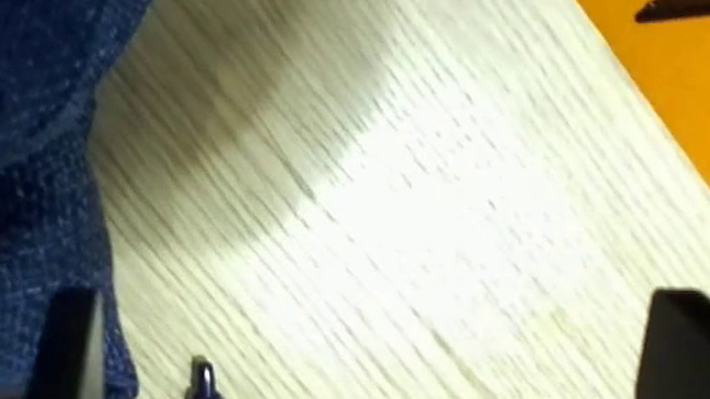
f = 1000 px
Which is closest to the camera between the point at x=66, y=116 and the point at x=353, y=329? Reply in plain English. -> Closer: the point at x=66, y=116
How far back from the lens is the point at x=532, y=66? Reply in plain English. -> 13.1 in or so.
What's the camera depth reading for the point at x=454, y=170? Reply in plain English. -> Estimated at 13.1 in.
